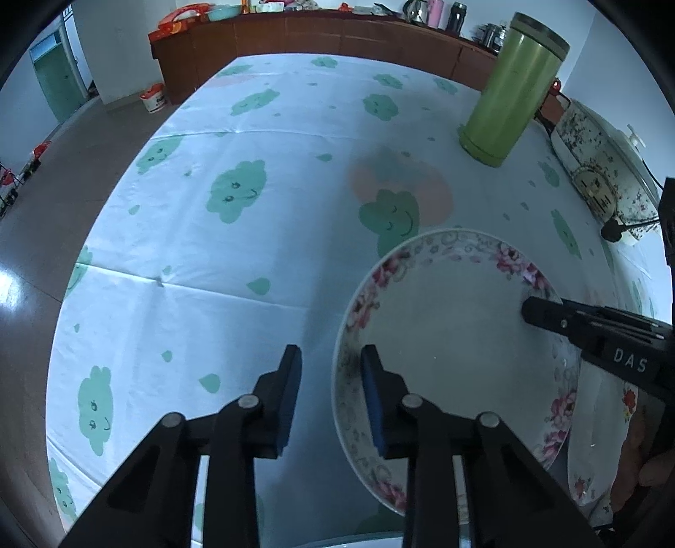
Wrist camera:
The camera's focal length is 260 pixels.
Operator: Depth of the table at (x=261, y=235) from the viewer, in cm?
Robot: ~16.5 cm
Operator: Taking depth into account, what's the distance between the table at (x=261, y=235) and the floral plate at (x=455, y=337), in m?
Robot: ~0.141 m
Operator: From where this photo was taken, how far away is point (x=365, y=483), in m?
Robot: ~0.087 m
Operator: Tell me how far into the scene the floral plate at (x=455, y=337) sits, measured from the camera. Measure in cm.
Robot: ~14.4 cm
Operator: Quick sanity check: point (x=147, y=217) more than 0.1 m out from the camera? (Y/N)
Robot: Y
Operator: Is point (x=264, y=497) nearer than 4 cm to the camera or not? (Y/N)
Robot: N
